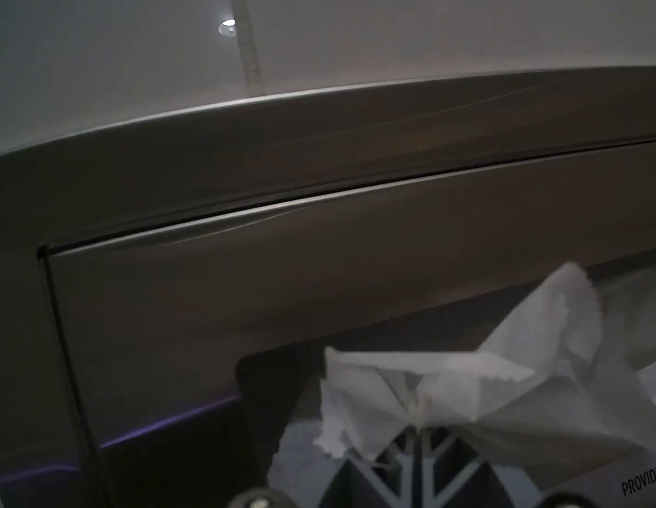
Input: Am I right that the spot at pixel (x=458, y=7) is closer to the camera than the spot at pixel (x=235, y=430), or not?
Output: no
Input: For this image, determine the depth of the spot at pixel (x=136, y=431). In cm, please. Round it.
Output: 10 cm
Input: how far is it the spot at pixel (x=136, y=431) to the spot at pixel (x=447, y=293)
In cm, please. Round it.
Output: 8 cm
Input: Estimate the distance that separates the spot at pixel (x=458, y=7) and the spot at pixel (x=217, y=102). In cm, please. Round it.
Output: 8 cm
